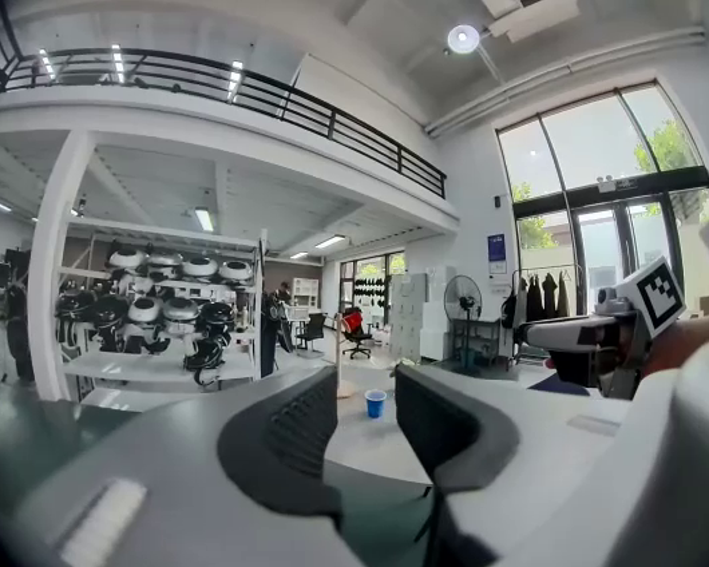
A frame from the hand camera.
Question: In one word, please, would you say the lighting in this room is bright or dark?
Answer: Bright

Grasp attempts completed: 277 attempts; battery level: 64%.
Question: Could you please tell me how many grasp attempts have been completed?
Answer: 277 grasp attempts have been completed.

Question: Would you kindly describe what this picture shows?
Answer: It shows a wide-angle view past two dark gripper fingers into a bright, high-ceilinged workspace with a blue cup ahead, shelves of equipment on the left, and tall windows on the right.

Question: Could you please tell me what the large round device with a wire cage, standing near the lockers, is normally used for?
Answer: It is a fan, normally used to move air and keep people cool.

Question: Estimate depth: point (236, 165). (Unit: metres)
Answer: 1.70m

